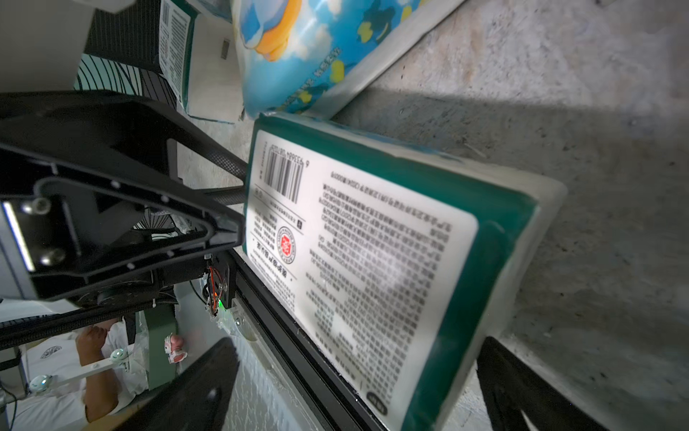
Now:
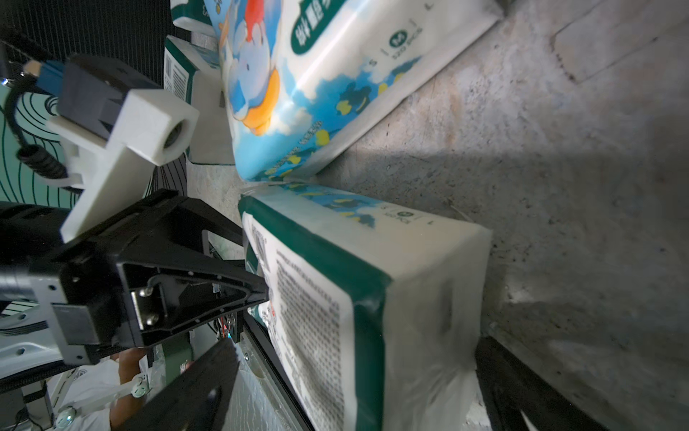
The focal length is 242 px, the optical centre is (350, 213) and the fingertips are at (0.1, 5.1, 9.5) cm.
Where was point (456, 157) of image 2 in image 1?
[473, 93]
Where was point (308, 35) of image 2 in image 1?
out of view
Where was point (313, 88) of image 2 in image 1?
[339, 1]
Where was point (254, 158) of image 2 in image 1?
[266, 88]
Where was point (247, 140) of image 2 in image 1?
[259, 68]
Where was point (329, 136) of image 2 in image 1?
[345, 71]
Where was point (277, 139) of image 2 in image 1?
[293, 66]
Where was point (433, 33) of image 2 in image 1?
out of view
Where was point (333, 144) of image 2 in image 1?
[346, 84]
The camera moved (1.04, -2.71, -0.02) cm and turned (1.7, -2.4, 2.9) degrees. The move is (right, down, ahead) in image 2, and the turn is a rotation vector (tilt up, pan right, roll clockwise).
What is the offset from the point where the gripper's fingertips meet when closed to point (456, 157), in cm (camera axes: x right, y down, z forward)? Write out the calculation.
In image 1: (473, 93)
Lens distortion: small
Without the rotation = (473, 93) rotated by (-1.7, 2.4, -2.9) degrees = (478, 93)
Shift in y = 93 - 157 = -64 px
Pixels from centre = 93 - 213 = -120 px
Depth = (focal length · move down - pixels from centre · move ahead) / shift = (242 · (-2.71) - (-120) · (-0.02)) / (-64) = (-655.82 - 2.4) / (-64) = -658.22 / (-64) = 10.3 cm
Right of the camera ≈ 4.5 cm
Down from the camera ≈ -2.2 cm
Offset = (right, down, depth) - fingertips = (4.5, -2.2, 10.3) - (0.1, 5.1, 9.5) = (4.4, -7.3, 0.8) cm
Between the fingers? no
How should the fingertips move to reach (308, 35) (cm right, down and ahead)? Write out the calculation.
In image 1: out of view, so can't triangulate
Estimated depth ≈ 8.8 cm
Right of the camera ≈ -1.6 cm
Down from the camera ≈ -6.0 cm
Offset = (right, down, depth) - fingertips = (-1.6, -6.0, 8.8) - (0.1, 5.1, 9.5) = (-1.7, -11.1, -0.7) cm
Between the fingers? no
